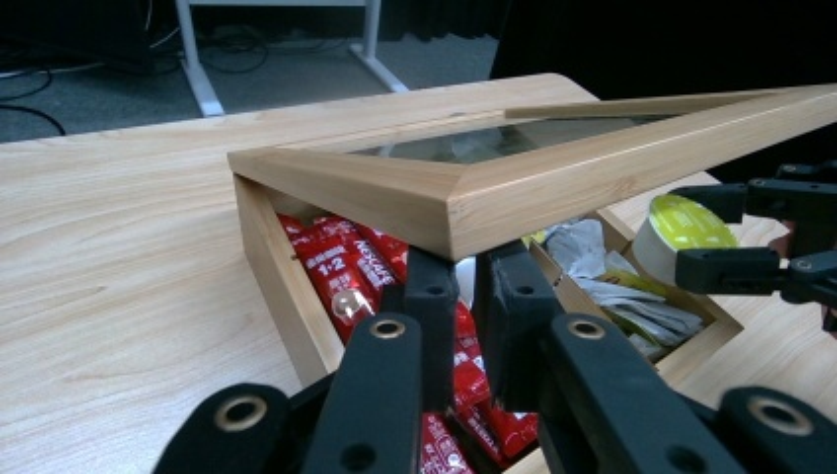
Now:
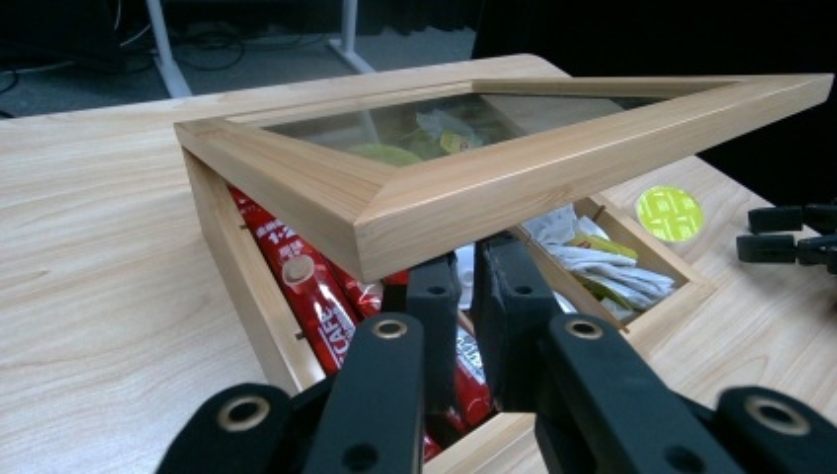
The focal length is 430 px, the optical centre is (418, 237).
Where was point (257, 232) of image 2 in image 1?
[307, 262]
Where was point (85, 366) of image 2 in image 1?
[142, 380]
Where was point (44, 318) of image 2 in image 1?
[103, 333]
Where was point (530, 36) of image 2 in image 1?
[552, 49]
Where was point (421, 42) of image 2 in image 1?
[441, 49]
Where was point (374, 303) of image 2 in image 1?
hidden
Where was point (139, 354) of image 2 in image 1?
[189, 370]
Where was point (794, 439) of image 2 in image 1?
on the gripper
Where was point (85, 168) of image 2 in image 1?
[135, 186]
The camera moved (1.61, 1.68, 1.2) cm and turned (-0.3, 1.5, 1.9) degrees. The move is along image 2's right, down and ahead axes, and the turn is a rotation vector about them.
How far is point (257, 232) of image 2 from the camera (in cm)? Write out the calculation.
Same point in image 1: (307, 262)
Lens distortion: small
With the camera's turn undone = (307, 262) rotated by (0.3, -1.5, -1.9) degrees = (296, 264)
Shift in x = 296 - 257 = 39 px
Pixels from centre = 296 - 418 = -122 px
Depth = (focal length × move right - pixels from centre × move ahead) / shift = (430 × 1.61 - (-122) × 1.2) / 39 = (692.3 - (-146.4)) / 39 = 838.7 / 39 = 21.5 cm
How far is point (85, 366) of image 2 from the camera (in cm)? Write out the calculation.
Same point in image 1: (142, 380)
Lens distortion: small
With the camera's turn undone = (142, 380) rotated by (0.3, -1.5, -1.9) degrees = (131, 389)
Shift in x = 131 - 85 = 46 px
Pixels from centre = 131 - 418 = -287 px
Depth = (focal length × move right - pixels from centre × move ahead) / shift = (430 × 1.61 - (-287) × 1.2) / 46 = (692.3 - (-344.4)) / 46 = 1036.7 / 46 = 22.5 cm
